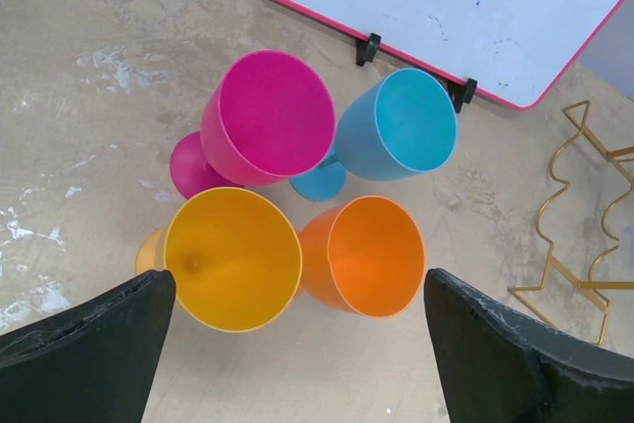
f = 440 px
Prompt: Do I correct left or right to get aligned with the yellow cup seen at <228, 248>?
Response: Left

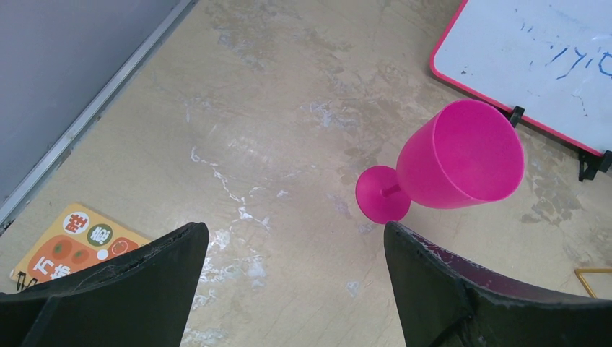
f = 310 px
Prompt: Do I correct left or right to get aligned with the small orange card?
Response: Left

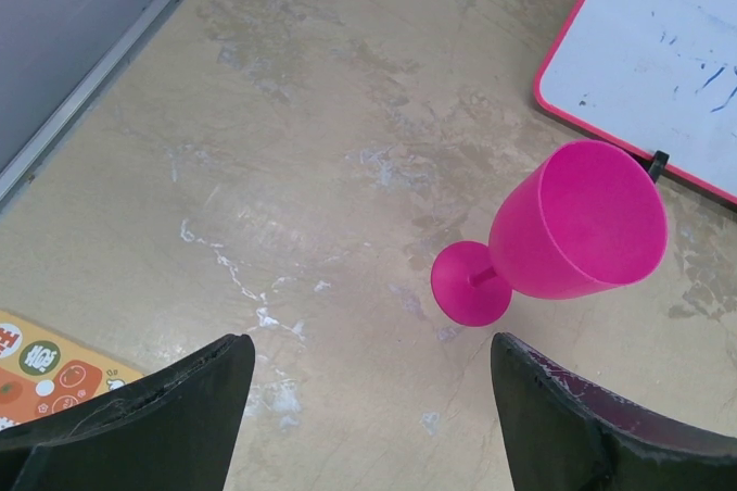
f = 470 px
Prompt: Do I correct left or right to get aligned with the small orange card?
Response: Left

